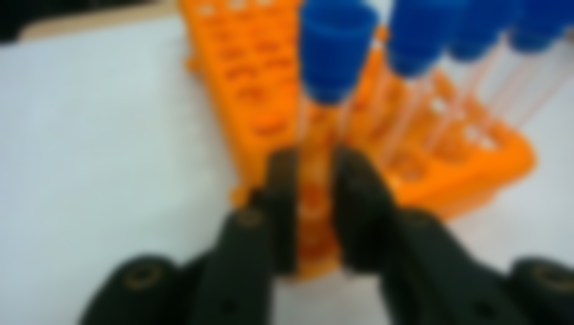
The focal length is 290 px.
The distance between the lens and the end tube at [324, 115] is 6.4 cm.
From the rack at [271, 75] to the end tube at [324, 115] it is 11.2 cm.
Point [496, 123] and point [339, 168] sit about 8.1 cm from each other.
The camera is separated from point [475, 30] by 7.5 cm.
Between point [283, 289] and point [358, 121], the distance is 8.8 cm.
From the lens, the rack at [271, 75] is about 16.7 cm away.
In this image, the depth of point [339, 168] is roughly 9.0 cm.
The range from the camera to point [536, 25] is 8.1 cm.
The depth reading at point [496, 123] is 12.2 cm.
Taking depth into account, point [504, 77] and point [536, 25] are 1.8 cm apart.
